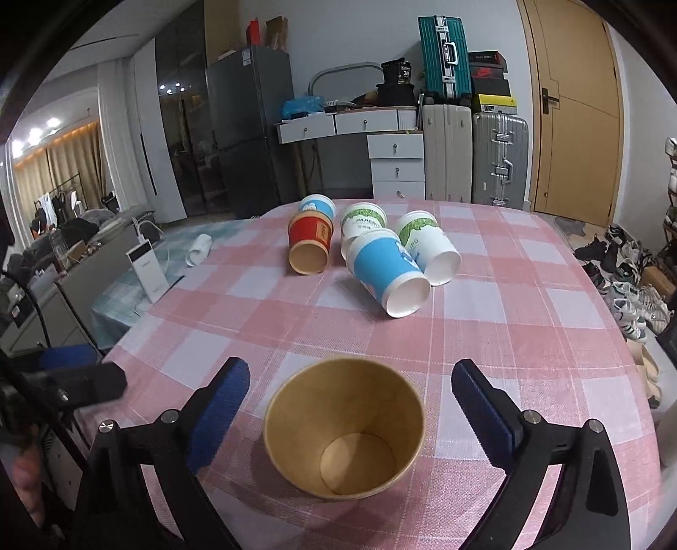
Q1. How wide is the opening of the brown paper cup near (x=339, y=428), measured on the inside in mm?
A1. ~67 mm.

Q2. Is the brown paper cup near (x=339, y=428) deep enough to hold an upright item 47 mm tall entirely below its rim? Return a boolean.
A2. True

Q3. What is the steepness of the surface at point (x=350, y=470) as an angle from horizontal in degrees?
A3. ~2 deg.

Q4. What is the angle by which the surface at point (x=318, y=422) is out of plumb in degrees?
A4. ~3 deg.

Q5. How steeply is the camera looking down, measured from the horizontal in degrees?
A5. ~32 deg.

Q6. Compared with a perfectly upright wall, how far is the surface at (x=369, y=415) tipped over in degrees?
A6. ~2 deg.

